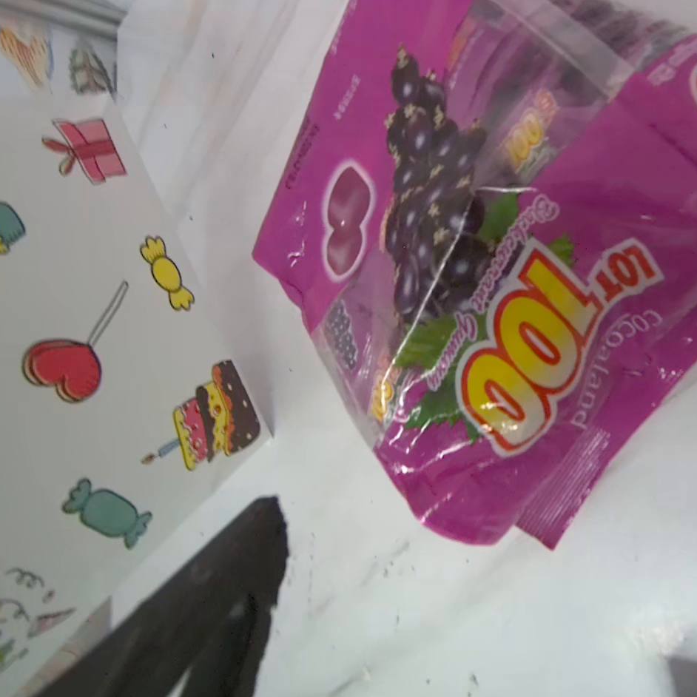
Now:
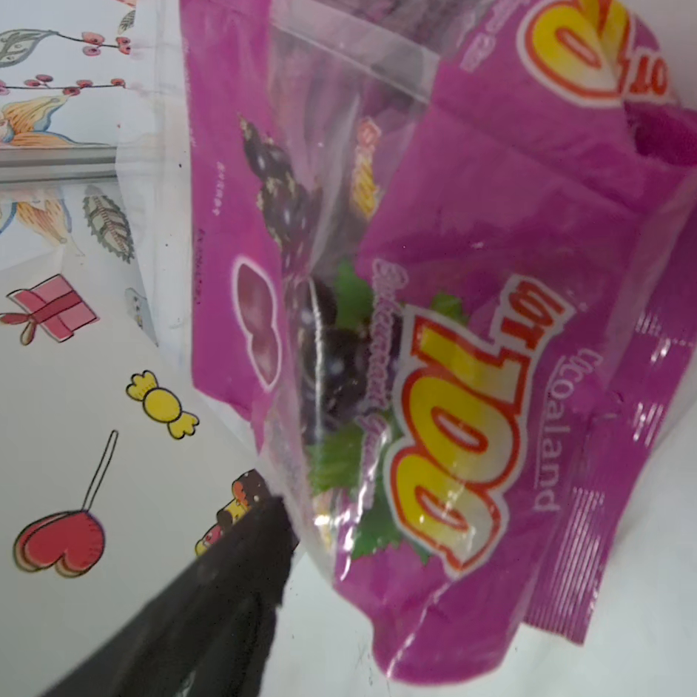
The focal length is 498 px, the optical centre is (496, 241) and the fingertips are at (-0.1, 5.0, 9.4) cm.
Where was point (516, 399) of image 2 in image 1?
[585, 334]
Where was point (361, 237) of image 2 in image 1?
[511, 175]
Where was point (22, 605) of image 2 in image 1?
[23, 413]
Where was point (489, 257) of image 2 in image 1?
[623, 219]
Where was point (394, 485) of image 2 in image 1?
[465, 376]
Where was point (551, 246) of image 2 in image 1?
[676, 226]
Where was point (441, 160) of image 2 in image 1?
[618, 140]
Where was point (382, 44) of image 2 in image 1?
[586, 43]
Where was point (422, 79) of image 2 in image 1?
[610, 79]
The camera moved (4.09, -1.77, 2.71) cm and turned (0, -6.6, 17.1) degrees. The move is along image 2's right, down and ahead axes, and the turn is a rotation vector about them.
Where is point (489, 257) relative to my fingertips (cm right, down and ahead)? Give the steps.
In image 1: (623, 219)
Lens distortion: small
Corrected for the turn = (623, 219) rotated by (0, 6.6, -17.1) degrees = (673, 172)
Parallax in x = 673 − 489 = 184 px
Pixels from centre = 673 − 496 = 177 px
Depth = (focal length × move right − pixels from centre × move ahead) / parallax = (498 × 4.09 − 177 × 2.71) / 184 = (2036.82 − 479.67) / 184 = 1557.15 / 184 = 8.5 cm
Right of the camera = (x − centre x) × depth / focal length = (489 − 496) × 8.5 / 498 = -0.1 cm
Down from the camera = (y − centre y) × depth / focal length = (257 − 241) × 8.5 / 498 = 0.3 cm
Offset = (right, down, depth) − fingertips = (-0.1, 0.3, 8.5) − (-0.1, 5.0, 9.4) = (0.0, -4.7, -0.9) cm
Would the fingertips close on that exact spot? no
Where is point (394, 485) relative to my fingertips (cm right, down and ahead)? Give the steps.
In image 1: (465, 376)
Lens distortion: small
Corrected for the turn = (465, 376) rotated by (0, 6.6, -17.1) degrees = (563, 371)
Parallax in x = 563 − 394 = 169 px
Pixels from centre = 563 − 496 = 67 px
Depth = (focal length × move right − pixels from centre × move ahead) / parallax = (498 × 4.09 − 67 × 2.71) / 169 = (2036.82 − 181.57) / 169 = 1855.25 / 169 = 11.0 cm
Right of the camera ≈ -2.3 cm
Down from the camera ≈ 5.1 cm
Offset = (right, down, depth) − fingertips = (-2.3, 5.1, 11.0) − (-0.1, 5.0, 9.4) = (-2.2, 0.1, 1.6) cm
Would the fingertips close on that exact spot? maybe
